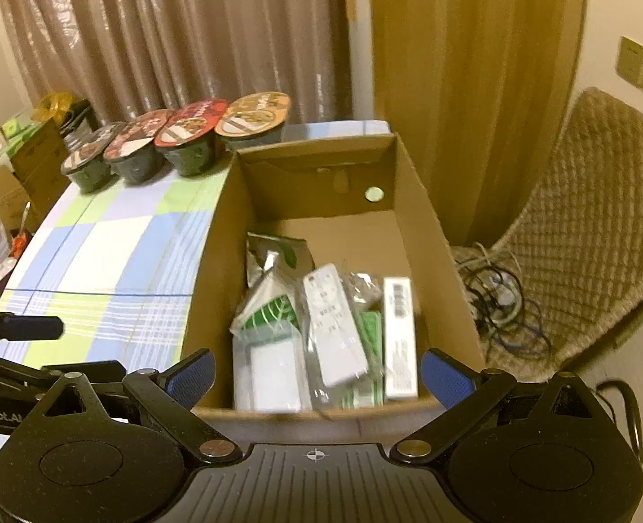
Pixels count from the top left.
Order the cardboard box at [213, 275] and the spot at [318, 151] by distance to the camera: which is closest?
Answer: The cardboard box at [213, 275].
